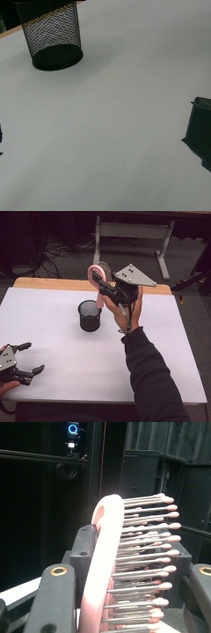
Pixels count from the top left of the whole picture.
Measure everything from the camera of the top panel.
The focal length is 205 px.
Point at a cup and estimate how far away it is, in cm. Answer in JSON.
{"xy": [54, 36], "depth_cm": 28.6}
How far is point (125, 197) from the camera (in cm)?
14.5
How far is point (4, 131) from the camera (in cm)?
21.7
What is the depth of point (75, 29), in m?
0.300
